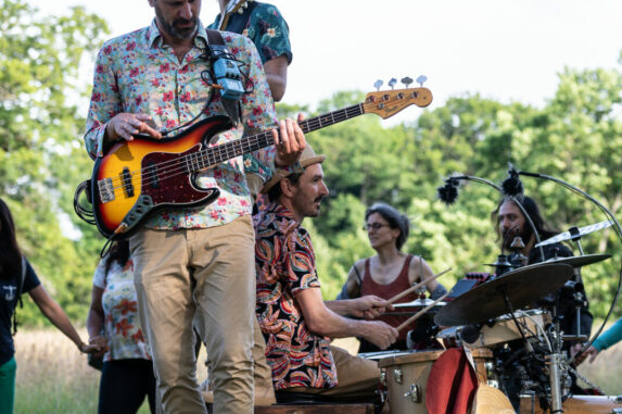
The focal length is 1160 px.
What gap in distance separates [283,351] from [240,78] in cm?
136

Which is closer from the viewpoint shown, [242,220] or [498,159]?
[242,220]

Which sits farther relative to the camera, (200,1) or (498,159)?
(498,159)

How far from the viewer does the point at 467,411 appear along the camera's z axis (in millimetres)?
5072

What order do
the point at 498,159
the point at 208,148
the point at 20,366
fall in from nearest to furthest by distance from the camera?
1. the point at 208,148
2. the point at 20,366
3. the point at 498,159

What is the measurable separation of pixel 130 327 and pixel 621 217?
29.5 metres

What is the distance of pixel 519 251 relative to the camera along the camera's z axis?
19.9 feet

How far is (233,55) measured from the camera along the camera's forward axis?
4.92m

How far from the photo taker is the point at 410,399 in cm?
531

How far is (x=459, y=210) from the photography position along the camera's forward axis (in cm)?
3775

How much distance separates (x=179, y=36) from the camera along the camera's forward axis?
4825mm

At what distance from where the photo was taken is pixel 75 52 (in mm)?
32221

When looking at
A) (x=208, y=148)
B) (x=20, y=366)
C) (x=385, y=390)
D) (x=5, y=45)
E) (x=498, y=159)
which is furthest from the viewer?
(x=498, y=159)

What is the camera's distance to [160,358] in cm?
476

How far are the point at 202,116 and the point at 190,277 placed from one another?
2.19 feet

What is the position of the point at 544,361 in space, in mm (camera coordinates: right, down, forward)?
(1103, 730, 5495)

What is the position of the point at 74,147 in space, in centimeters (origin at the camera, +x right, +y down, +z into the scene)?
(-657, -166, 3198)

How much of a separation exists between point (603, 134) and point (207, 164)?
32.7 metres

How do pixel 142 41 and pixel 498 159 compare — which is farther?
pixel 498 159

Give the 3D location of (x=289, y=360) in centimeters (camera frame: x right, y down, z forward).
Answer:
(-10, 72, 542)

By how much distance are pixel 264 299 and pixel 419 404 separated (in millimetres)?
864

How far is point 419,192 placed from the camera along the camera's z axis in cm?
4915

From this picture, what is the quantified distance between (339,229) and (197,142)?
145 ft
